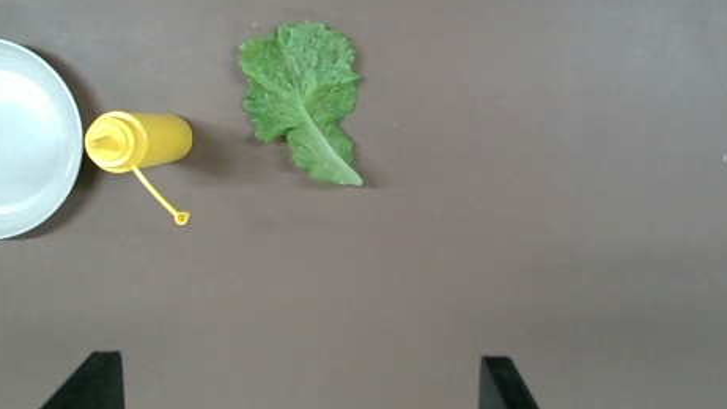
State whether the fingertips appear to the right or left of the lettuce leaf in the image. right
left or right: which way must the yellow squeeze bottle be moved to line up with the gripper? right
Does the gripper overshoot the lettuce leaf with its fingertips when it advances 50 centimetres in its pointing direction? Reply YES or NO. YES
